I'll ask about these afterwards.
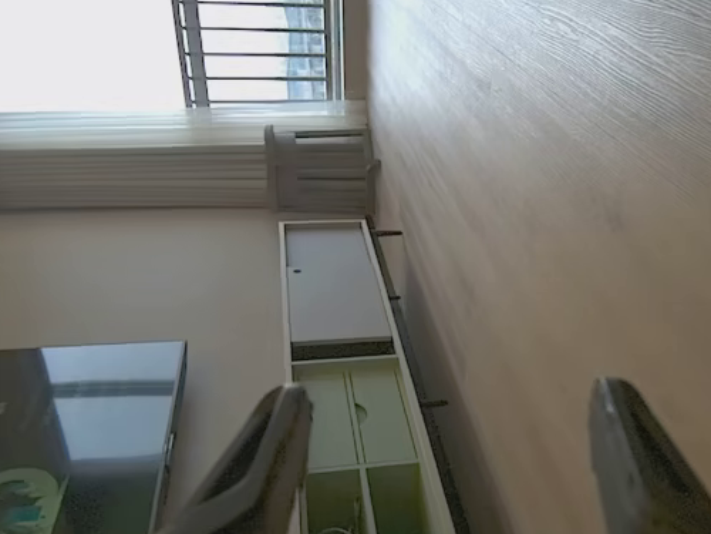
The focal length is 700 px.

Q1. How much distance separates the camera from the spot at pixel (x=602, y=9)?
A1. ~0.99 meters

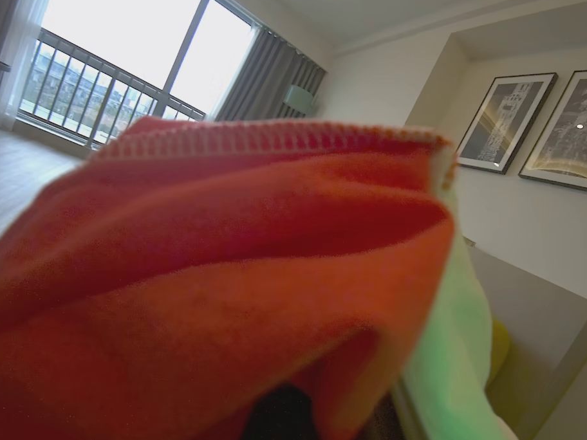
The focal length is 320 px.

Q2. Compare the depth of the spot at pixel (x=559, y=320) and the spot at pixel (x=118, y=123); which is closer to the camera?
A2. The spot at pixel (x=559, y=320)

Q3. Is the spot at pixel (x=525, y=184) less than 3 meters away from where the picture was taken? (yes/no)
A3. Yes

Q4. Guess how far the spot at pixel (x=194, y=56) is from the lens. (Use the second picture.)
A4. ~3.48 meters

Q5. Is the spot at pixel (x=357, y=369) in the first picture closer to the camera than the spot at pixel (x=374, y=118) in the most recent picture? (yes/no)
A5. Yes

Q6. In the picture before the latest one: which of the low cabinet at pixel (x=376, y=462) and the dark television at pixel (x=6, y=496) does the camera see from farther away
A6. The dark television

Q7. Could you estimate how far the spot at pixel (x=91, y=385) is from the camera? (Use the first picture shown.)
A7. ~2.40 meters

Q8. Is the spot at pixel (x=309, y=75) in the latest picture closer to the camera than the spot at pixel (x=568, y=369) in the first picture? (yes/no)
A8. No

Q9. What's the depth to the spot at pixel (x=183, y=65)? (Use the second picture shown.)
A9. ~3.47 meters

